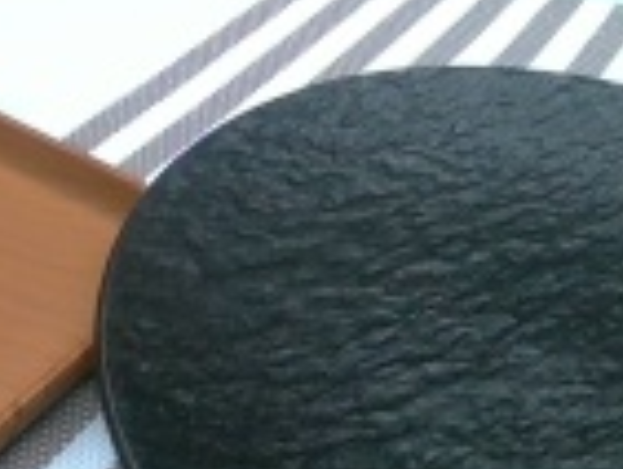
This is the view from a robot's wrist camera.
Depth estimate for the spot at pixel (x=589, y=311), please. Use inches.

Its depth is about 9.7 in.

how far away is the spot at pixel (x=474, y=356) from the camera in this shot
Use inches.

Roughly 9.1 in.

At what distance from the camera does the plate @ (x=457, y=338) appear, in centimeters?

It's about 23.6 cm away.

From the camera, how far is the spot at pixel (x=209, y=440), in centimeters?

It's about 19.5 cm away.

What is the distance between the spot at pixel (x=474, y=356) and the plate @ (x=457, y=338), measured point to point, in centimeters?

Just about 0.6 cm.

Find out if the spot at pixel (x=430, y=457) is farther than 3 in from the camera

yes

